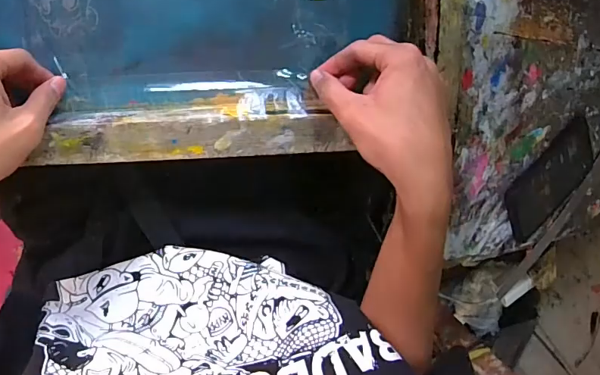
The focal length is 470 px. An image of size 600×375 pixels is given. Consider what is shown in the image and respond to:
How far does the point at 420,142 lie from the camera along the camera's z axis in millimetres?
304

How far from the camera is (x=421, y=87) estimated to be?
30.9 cm

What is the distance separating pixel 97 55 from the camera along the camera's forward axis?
1.049 feet

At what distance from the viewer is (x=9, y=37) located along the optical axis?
0.29 metres

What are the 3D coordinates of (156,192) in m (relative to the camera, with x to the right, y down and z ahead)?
(-0.124, 0.005, 0.390)

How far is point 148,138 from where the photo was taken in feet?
1.06

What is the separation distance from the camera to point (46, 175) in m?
0.38

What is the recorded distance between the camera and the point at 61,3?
295 mm

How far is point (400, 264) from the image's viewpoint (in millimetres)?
354

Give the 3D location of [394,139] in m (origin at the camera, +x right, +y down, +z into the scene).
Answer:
(0.064, -0.030, 0.305)

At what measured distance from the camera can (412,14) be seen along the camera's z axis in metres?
0.39

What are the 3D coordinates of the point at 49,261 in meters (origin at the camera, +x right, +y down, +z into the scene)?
(-0.228, 0.072, 0.383)

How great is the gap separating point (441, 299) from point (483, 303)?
7.5 cm
